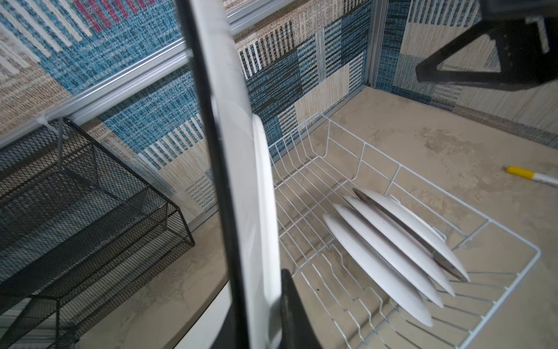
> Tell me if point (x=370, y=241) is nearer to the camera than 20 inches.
yes
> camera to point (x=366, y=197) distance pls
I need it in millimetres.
317 millimetres
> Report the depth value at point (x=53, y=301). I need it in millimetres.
432 millimetres
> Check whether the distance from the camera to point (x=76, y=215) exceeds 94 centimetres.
no
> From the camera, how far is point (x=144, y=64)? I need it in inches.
12.3 inches
